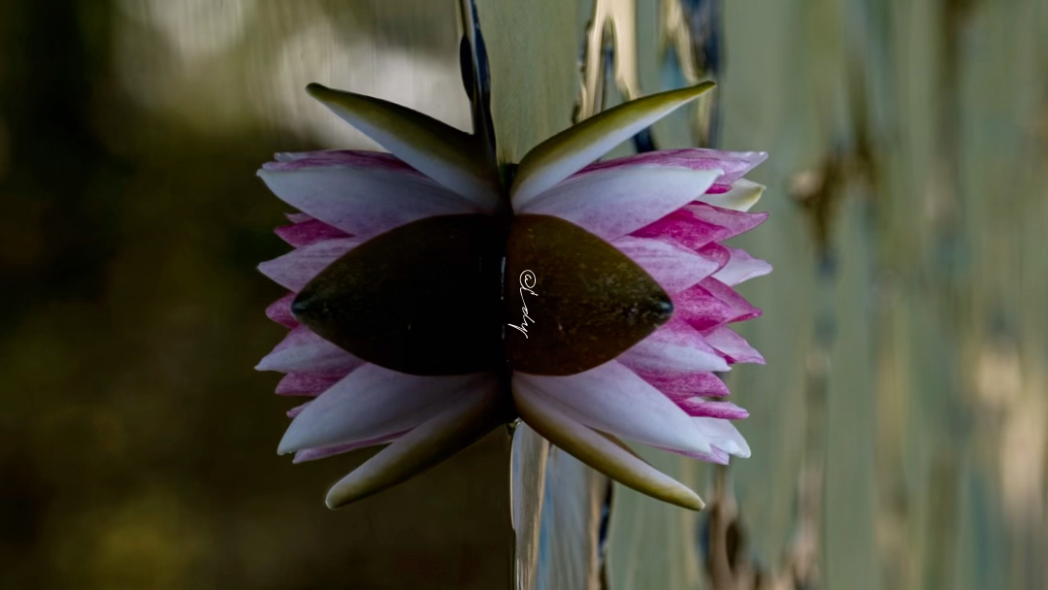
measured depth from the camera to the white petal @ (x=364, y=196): 24.0 cm
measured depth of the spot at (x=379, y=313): 22.9 cm
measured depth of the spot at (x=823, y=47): 21.9 cm
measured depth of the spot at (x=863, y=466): 21.6 cm
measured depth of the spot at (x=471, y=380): 24.5 cm
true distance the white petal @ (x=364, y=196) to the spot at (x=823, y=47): 9.7 cm
